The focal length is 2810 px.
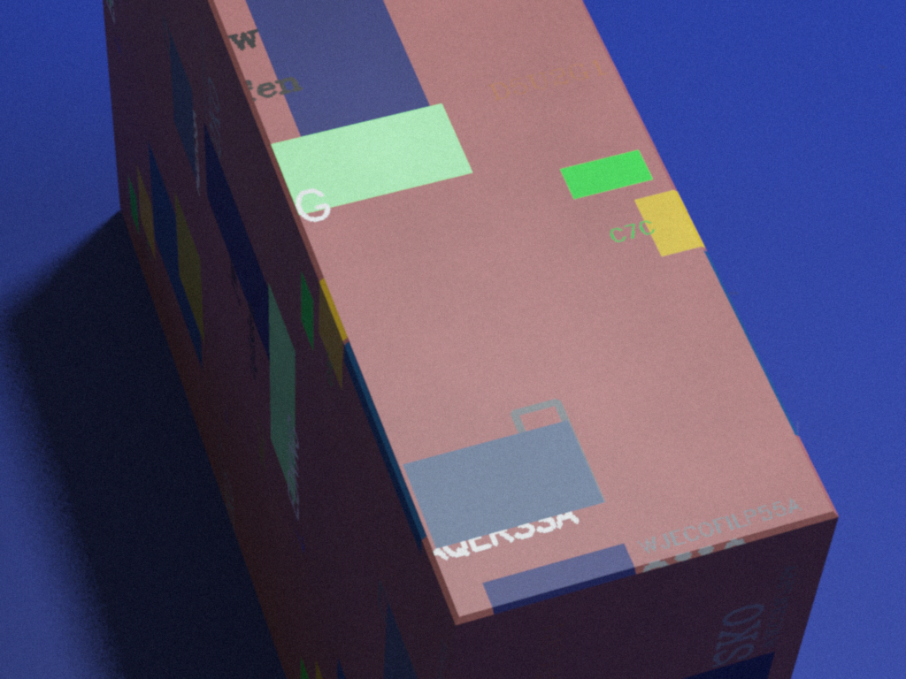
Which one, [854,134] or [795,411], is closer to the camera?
[795,411]

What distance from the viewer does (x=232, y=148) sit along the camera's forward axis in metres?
0.500

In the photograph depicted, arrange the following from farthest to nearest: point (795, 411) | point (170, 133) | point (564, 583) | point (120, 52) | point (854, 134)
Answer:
point (854, 134)
point (795, 411)
point (120, 52)
point (170, 133)
point (564, 583)

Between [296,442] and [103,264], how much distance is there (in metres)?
0.164

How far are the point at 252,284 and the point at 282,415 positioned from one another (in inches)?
0.99

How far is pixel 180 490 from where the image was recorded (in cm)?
62.7

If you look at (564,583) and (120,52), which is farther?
(120,52)

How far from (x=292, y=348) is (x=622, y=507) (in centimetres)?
8.6

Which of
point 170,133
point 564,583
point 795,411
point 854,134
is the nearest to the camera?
point 564,583

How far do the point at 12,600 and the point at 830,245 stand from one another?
21.3 cm

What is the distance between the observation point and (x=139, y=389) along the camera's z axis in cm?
64.3

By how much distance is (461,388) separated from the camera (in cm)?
44.1

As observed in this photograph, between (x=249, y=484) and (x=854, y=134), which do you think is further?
(x=854, y=134)

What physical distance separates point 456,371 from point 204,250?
0.427ft

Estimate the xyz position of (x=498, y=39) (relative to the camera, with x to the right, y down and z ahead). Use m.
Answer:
(0.008, -0.052, 0.484)

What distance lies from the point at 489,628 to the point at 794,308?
259mm

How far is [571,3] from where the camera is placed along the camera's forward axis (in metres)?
0.489

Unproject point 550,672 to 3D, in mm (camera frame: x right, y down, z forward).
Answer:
(15, 52, 440)

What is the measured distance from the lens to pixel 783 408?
0.442 metres

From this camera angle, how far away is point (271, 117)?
47.1 centimetres

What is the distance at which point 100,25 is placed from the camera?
706mm

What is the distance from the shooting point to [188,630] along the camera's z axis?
0.607 metres

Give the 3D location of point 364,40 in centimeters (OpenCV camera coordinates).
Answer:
(-1.5, -5.1, 48.2)
